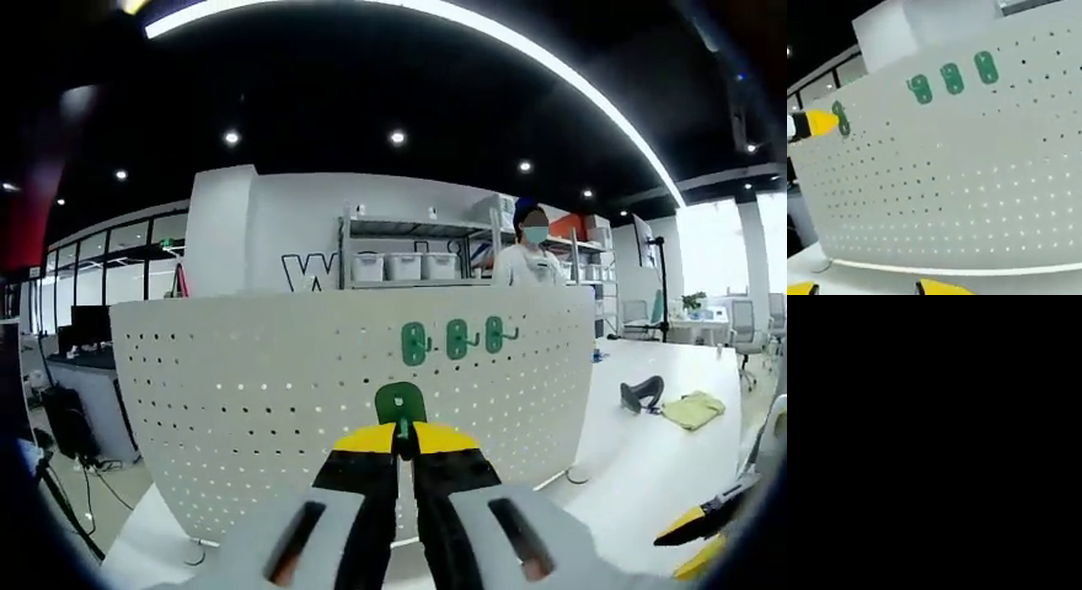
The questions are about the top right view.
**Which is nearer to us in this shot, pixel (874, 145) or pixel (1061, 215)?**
Pixel (1061, 215).

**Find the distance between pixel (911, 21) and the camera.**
271.2 cm.

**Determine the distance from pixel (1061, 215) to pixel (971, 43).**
26.8 cm.

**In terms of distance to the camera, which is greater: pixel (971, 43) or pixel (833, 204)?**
Pixel (833, 204).

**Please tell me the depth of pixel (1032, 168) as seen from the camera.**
34.0 cm.

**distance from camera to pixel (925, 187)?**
41.2 cm.

